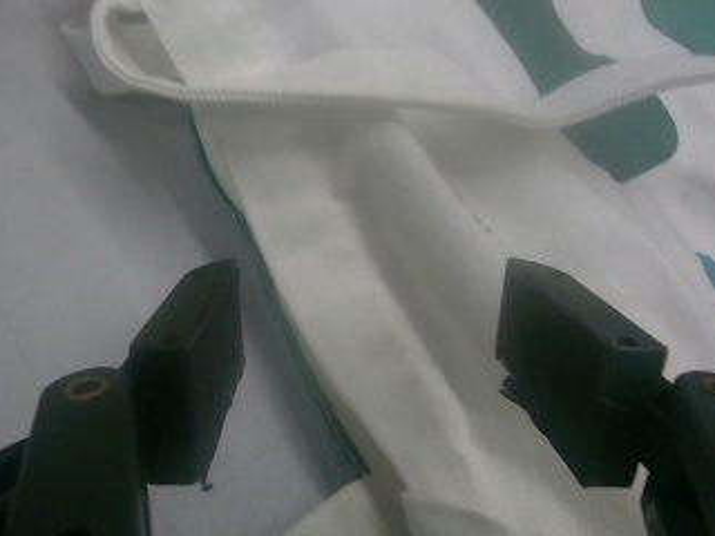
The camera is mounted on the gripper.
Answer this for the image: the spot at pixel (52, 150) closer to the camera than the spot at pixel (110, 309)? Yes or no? No
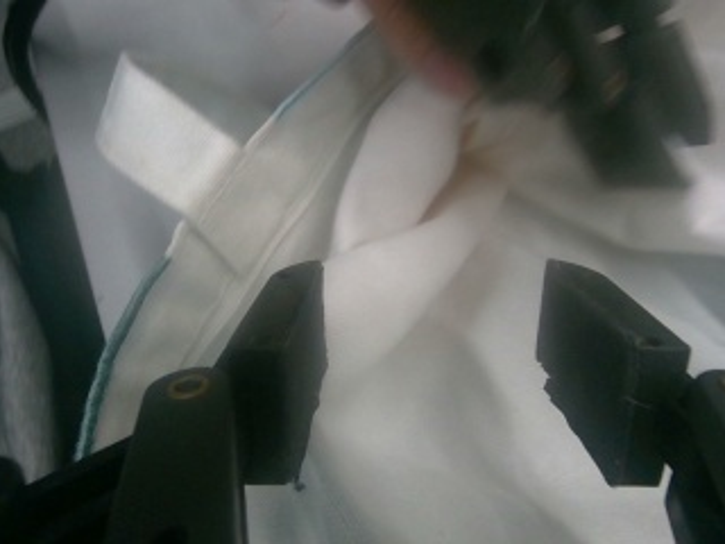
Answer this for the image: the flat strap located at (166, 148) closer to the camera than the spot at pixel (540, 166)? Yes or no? Yes
